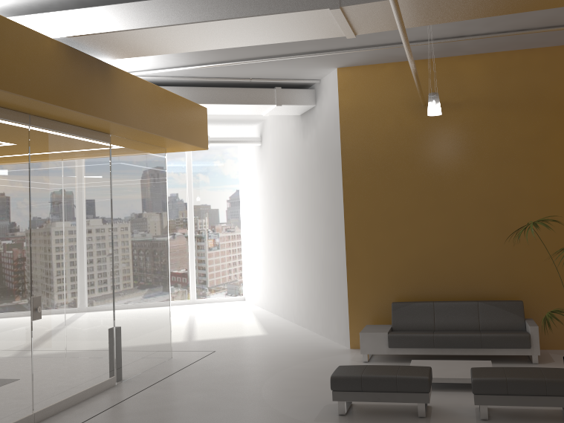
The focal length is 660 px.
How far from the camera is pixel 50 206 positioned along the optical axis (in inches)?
294

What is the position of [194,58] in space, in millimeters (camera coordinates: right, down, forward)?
(-1297, -2264, 9670)

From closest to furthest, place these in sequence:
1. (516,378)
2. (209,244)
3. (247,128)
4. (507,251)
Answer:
1. (516,378)
2. (507,251)
3. (247,128)
4. (209,244)

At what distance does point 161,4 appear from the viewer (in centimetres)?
664

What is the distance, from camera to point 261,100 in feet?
37.6

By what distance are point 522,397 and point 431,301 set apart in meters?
3.56

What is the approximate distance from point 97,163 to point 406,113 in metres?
4.80

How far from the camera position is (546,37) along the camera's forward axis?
9.26 m

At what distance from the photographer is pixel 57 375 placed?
7.48m

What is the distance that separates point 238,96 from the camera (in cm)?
1136

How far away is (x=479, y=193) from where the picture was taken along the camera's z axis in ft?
32.9

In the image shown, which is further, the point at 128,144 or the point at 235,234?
the point at 235,234

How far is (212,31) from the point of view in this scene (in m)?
6.84

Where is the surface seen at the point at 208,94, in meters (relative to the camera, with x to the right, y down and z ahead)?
(-1.26, -2.01, 11.22)

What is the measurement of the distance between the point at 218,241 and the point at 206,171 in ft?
6.39

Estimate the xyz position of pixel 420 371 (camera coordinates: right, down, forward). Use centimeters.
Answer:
(143, 164, 685)

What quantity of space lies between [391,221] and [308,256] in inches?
101

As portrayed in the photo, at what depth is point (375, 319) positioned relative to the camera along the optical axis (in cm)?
1040

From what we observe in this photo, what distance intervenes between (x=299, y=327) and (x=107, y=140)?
595 cm

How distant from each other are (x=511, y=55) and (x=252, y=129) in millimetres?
8068

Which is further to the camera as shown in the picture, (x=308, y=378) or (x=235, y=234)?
(x=235, y=234)

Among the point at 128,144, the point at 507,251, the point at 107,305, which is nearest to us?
the point at 107,305

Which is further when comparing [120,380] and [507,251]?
[507,251]
